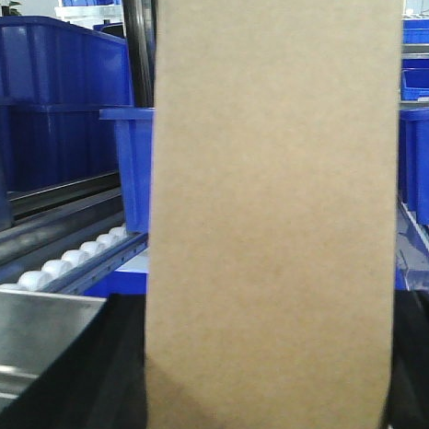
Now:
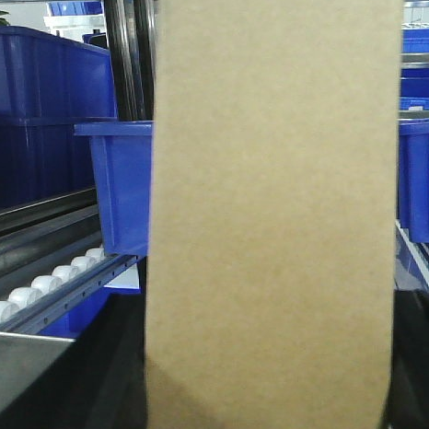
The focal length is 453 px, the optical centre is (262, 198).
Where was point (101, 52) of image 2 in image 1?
[119, 42]
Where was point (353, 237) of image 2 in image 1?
moved
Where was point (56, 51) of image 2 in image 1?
[77, 40]
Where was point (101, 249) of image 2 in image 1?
[124, 228]
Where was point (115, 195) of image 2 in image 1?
[137, 177]
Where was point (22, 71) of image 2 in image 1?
[45, 59]
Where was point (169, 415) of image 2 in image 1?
moved
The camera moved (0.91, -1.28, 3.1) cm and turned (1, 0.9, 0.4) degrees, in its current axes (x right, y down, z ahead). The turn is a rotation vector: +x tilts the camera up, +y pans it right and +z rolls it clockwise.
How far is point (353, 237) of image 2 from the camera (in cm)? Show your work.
Same point in image 1: it moved, so can't triangulate
Depth ≈ 8.5 cm
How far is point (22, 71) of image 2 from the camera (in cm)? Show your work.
Same point in image 1: (45, 59)
Lens distortion: small
With the camera's turn undone = (45, 59) rotated by (-1, -0.9, -0.4) degrees = (36, 68)
Disparity in x = 36 − 22 = 14 px
Pixels from centre = 36 − 262 = -226 px
Depth = (focal length × move right − pixels from centre × move ahead) ÷ disparity = (453 × 0.91 − (-226) × 3.1) ÷ 14 = (412.23 − (-700.6)) ÷ 14 = 1112.83 ÷ 14 = 79.5 cm
